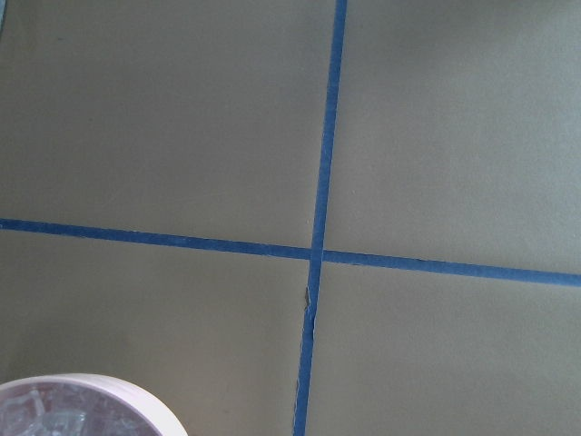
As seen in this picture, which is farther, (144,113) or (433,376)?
(144,113)

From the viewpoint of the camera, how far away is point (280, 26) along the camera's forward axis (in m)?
0.387

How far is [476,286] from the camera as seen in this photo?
1.170 ft

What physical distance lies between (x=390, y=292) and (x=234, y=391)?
0.158 metres

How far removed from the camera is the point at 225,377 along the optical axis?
1.181ft

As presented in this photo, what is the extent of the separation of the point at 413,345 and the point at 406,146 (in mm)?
172

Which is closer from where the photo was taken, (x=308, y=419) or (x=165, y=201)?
(x=308, y=419)

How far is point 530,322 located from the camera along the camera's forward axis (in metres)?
0.352

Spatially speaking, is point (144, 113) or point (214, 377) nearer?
point (214, 377)

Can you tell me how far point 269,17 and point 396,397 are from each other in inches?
13.97

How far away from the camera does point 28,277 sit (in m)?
0.377

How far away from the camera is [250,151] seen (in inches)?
14.87

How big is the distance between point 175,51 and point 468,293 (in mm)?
341

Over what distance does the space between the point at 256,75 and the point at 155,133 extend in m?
0.106

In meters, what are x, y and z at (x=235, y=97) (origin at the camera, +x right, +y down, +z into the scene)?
(-0.051, -0.109, 0.383)

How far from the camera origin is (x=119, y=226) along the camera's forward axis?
377 mm

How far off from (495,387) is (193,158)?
0.325 meters

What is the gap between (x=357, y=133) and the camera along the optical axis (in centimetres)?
37.4

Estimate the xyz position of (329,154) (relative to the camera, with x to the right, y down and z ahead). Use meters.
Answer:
(0.034, -0.055, 0.373)

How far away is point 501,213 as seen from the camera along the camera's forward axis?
36.1 centimetres

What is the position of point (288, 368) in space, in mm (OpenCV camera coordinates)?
(-3, 129, 358)
